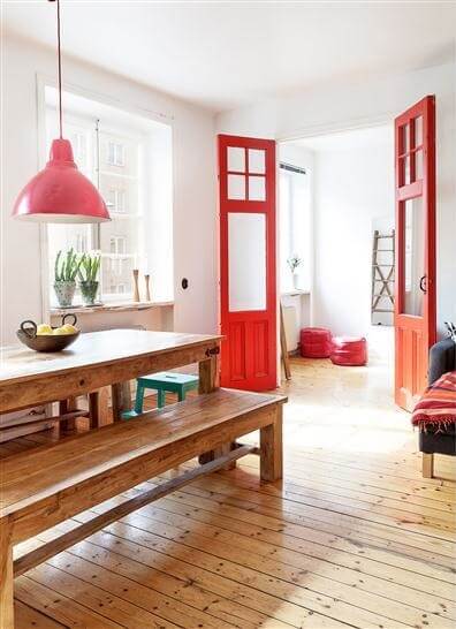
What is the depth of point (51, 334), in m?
2.678
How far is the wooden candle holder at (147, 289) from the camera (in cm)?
513.3
